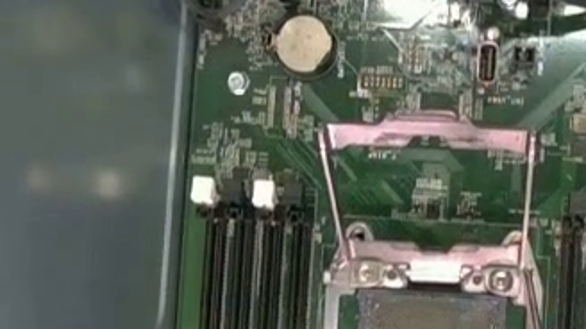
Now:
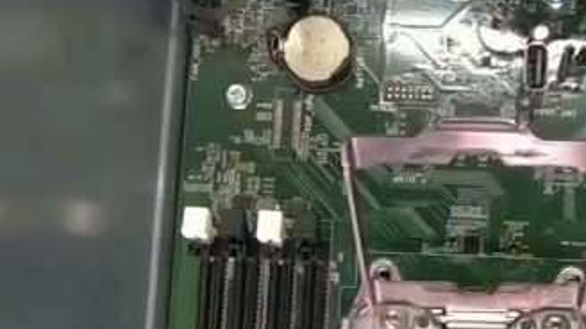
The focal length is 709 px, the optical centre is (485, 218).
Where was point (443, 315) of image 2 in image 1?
[408, 270]
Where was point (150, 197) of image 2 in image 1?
[164, 168]
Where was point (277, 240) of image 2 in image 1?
[270, 205]
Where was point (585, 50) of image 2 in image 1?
[530, 49]
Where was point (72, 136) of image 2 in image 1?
[103, 120]
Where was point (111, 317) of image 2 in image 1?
[134, 266]
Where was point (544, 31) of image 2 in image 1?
[495, 32]
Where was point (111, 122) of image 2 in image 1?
[133, 107]
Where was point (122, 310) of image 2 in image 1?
[142, 261]
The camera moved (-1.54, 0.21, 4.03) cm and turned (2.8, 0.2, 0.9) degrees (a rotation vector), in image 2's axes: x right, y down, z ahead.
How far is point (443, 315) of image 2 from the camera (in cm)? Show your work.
In image 1: (408, 270)
Lens distortion: small
Corrected for the turn = (408, 270) rotated by (-2.8, -0.2, -0.9) degrees = (406, 306)
Parallax in x = 406 - 443 = -37 px
Pixels from centre = 406 - 485 = -79 px
Depth = (focal length × move right - pixels from centre × move ahead) / parallax = (709 × (-1.54) - (-79) × 4.03) / (-37) = (-1091.86 - (-318.37)) / (-37) = -773.49 / (-37) = 20.9 cm
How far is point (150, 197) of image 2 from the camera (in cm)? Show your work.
In image 1: (164, 168)
Lens distortion: small
Corrected for the turn = (164, 168) rotated by (-2.8, -0.2, -0.9) degrees = (161, 208)
Parallax in x = 161 - 150 = 11 px
Pixels from centre = 161 - 485 = -324 px
Depth = (focal length × move right - pixels from centre × move ahead) / parallax = (709 × (-1.54) - (-324) × 4.03) / 11 = (-1091.86 - (-1305.72)) / 11 = 213.86 / 11 = 19.4 cm
